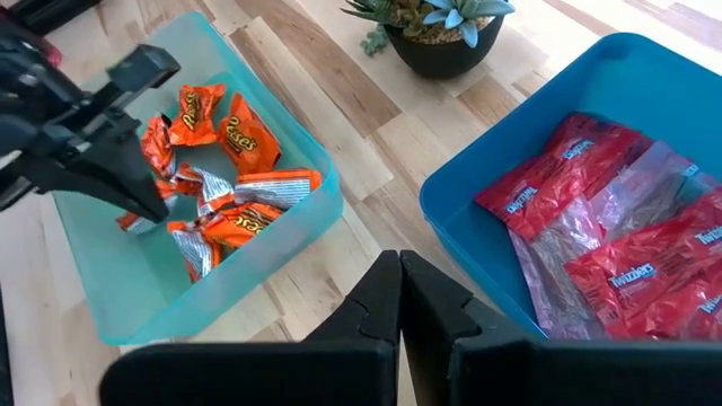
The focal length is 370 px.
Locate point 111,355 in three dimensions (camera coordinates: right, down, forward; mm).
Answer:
(-209, 124, 294)

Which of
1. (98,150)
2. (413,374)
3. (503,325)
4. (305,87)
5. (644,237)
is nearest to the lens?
(503,325)

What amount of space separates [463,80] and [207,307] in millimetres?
285

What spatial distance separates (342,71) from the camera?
14.48 inches

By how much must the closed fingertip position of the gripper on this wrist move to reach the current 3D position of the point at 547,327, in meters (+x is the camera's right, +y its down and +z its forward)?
(0.104, 0.061, 0.123)

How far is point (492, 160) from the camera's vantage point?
0.844 ft

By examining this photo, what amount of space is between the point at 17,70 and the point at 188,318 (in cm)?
18.6

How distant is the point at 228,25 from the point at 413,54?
0.261 meters

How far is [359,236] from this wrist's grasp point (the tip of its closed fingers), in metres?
0.184

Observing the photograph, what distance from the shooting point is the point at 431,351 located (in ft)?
0.235

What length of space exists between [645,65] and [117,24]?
59.3cm

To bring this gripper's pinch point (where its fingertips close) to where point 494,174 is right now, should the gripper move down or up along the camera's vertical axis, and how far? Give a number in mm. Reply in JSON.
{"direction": "up", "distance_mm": 40}

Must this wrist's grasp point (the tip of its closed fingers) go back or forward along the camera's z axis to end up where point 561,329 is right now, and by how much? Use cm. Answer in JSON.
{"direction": "forward", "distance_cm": 12.1}

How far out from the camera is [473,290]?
0.258 metres

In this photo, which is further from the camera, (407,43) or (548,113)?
(407,43)

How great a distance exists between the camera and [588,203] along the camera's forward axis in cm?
24.9

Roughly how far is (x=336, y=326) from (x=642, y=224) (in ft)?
0.844

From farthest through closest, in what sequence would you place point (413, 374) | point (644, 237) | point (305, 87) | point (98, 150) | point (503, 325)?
point (305, 87) > point (98, 150) > point (644, 237) > point (413, 374) > point (503, 325)

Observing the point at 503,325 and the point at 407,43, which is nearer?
the point at 503,325

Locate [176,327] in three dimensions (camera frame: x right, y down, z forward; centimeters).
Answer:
(-13.6, 8.8, 25.8)

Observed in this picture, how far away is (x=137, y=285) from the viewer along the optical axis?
296 mm

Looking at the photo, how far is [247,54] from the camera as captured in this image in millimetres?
407

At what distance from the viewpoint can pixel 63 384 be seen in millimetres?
292

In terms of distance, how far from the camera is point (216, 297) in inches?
10.36

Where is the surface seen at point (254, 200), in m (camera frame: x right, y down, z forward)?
(-0.093, -0.003, 0.299)

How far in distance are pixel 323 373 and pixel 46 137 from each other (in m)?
0.288

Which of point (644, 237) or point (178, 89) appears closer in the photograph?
point (644, 237)
